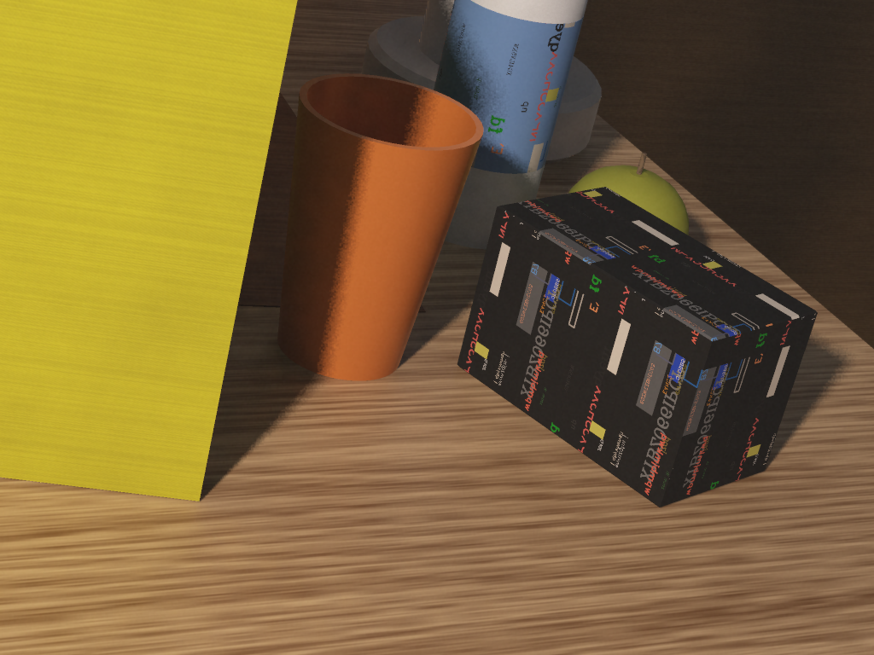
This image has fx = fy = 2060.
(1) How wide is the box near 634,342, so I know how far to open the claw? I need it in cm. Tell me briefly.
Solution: 13.8 cm, roughly.
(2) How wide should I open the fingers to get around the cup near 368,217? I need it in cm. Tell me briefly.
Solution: About 6.3 cm, judging by the image.
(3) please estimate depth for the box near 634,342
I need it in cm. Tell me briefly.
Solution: Estimated at 79.4 cm.
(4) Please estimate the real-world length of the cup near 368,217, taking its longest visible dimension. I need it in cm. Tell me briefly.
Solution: 12.4 cm, roughly.
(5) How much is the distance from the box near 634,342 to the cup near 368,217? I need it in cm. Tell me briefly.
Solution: About 11.3 cm.
